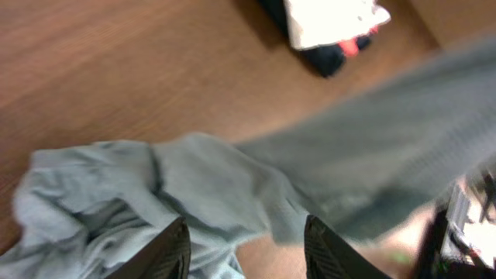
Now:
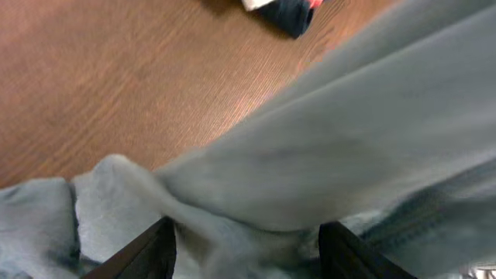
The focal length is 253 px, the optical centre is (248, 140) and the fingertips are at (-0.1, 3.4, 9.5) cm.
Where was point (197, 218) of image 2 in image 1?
[260, 164]
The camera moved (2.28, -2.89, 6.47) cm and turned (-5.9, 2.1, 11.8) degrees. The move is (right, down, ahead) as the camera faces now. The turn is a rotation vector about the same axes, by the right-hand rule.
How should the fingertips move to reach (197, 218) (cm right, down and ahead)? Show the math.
Match in image 1: (260, 164)
Lens distortion: small
Without the rotation = (260, 164) rotated by (5.9, -2.1, -11.8) degrees = (253, 136)
Shift in y = 136 - 218 = -82 px
Pixels from centre = 136 - 140 = -4 px
Depth = (focal length × move down - pixels from centre × move ahead) / shift = (253 × (-2.89) - (-4) × 6.47) / (-82) = (-731.17 - (-25.88)) / (-82) = -705.29 / (-82) = 8.6 cm
Right of the camera = (x - centre x) × depth / focal length = (197 - 248) × 8.6 / 253 = -1.7 cm
Down from the camera = (y - centre y) × depth / focal length = (218 - 140) × 8.6 / 253 = 2.7 cm
Offset = (right, down, depth) - fingertips = (-1.7, 2.7, 8.6) - (-0.1, 3.4, 9.5) = (-1.6, -0.7, -0.9) cm
Would closing now pinch that exact spot? maybe
